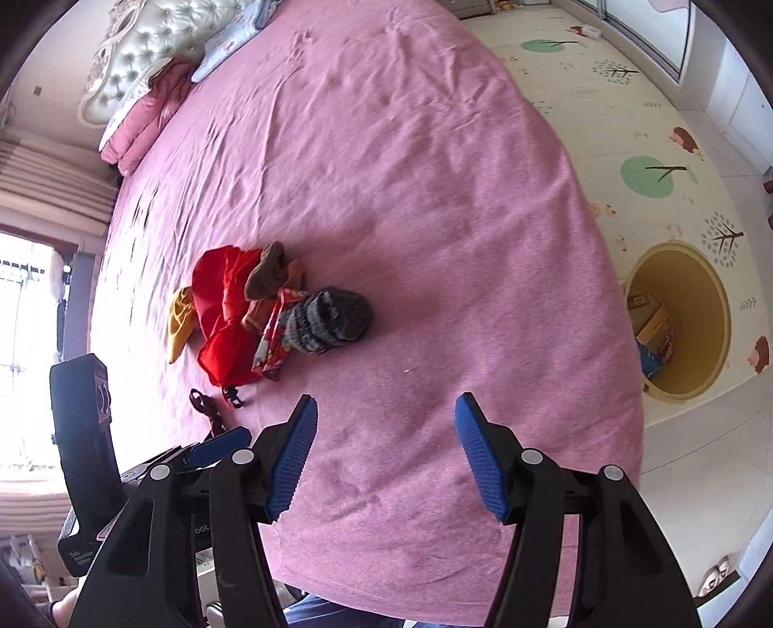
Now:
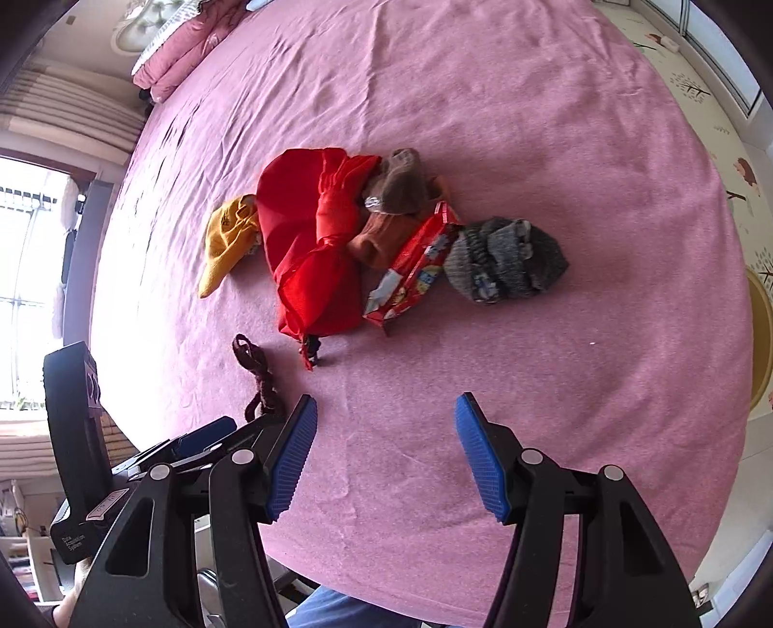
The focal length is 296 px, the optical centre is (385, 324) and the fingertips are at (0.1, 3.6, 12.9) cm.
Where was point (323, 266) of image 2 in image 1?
[226, 340]
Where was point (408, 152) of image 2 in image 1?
[270, 248]
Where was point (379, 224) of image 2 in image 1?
[252, 308]
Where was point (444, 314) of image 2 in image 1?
[305, 362]
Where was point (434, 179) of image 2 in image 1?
[288, 265]
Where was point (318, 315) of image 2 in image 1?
[227, 373]
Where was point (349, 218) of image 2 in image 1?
[240, 303]
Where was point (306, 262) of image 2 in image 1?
[215, 337]
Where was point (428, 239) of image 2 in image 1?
[276, 315]
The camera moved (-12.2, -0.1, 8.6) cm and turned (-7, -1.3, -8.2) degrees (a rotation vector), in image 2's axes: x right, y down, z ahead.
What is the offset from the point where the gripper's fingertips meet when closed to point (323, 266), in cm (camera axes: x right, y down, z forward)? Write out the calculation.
Same point in image 1: (226, 340)
Lens distortion: too large to triangulate
Estimated depth ~ 21.0 cm
Right of the camera = (x - centre x) * depth / focal length = (323 - 385) * 21.0 / 296 = -4.4 cm
Down from the camera = (y - centre y) * depth / focal length = (266 - 324) * 21.0 / 296 = -4.1 cm
From the fingertips = (right, down, depth) - fingertips = (-4.4, -4.1, 21.0) - (0.1, 3.6, 12.9) = (-4.5, -7.7, 8.1) cm
Between the fingers? no
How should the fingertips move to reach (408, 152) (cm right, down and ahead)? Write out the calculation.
Same point in image 1: (270, 248)
Lens distortion: too large to triangulate
Estimated depth ~ 20.3 cm
Right of the camera ~ 1.8 cm
Down from the camera ~ -13.4 cm
From the fingertips = (right, down, depth) - fingertips = (1.8, -13.4, 20.3) - (0.1, 3.6, 12.9) = (1.7, -17.0, 7.4) cm
Between the fingers? no
